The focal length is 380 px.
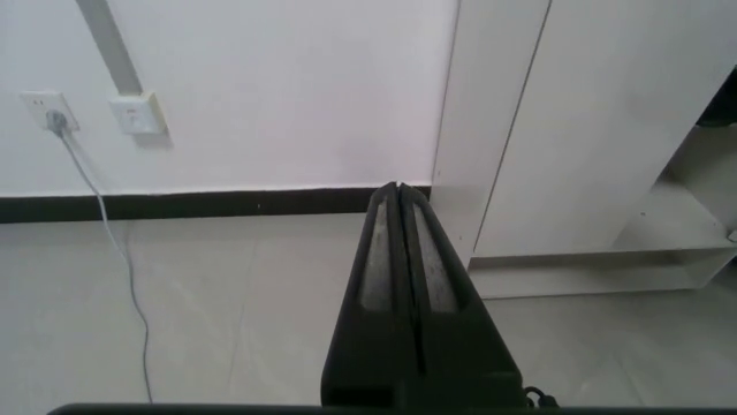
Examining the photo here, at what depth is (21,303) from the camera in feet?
2.471

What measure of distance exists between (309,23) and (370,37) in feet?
0.375

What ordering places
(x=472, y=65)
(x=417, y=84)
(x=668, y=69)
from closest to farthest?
(x=668, y=69) → (x=472, y=65) → (x=417, y=84)

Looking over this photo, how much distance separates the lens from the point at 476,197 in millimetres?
642

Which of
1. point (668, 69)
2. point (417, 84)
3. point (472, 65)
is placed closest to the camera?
point (668, 69)

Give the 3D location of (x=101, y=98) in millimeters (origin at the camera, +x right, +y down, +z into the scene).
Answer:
(-513, -222, 718)

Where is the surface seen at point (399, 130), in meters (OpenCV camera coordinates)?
(0.074, -0.181, 0.826)

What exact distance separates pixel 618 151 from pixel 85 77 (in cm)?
93.5

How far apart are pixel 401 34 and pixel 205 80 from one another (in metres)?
0.386

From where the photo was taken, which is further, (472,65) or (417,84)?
(417,84)

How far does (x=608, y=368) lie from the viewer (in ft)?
2.350

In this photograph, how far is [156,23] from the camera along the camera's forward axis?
0.651 m

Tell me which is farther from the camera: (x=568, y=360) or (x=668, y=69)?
(x=568, y=360)

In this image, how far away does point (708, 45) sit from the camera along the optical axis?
1.503ft

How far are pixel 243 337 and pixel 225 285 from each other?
0.131 metres

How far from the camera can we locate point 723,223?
74.2cm

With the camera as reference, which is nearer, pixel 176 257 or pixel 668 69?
pixel 668 69

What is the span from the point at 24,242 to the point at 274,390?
0.697 meters

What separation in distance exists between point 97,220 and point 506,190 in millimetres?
921

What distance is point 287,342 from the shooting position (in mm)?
723

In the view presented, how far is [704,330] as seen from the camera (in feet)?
2.577

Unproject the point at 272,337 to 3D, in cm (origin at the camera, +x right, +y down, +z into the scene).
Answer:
(-18.2, 24.4, 72.9)

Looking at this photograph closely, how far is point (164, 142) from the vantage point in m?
0.789
